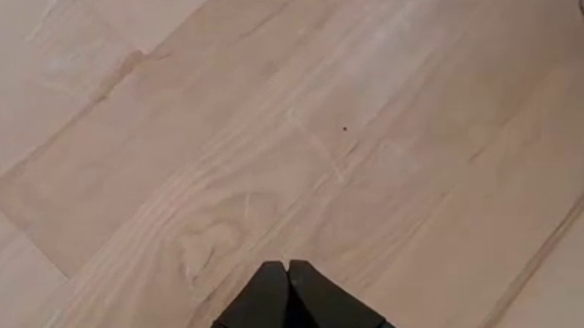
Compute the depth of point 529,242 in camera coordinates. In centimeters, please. 22.2 cm
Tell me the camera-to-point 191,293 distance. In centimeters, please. 19.1 cm
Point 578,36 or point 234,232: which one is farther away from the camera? point 578,36
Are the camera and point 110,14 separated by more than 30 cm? no
